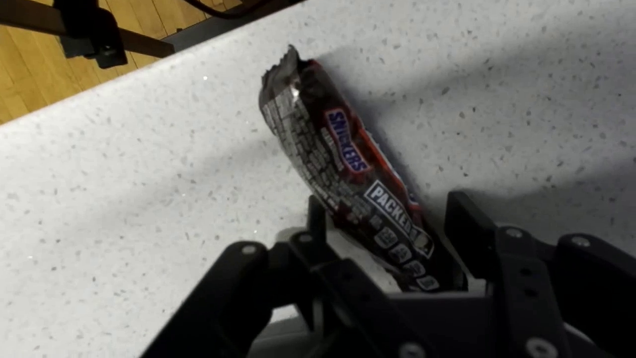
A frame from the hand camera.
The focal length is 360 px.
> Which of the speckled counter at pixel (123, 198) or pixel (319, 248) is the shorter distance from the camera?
pixel (319, 248)
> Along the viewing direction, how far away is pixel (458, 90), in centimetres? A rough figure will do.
16 cm
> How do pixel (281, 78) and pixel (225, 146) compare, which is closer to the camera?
pixel (281, 78)
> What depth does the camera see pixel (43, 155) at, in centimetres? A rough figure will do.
17 cm
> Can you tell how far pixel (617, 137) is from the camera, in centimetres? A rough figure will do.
16 cm
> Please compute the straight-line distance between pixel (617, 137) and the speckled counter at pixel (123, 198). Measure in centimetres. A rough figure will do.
23 cm
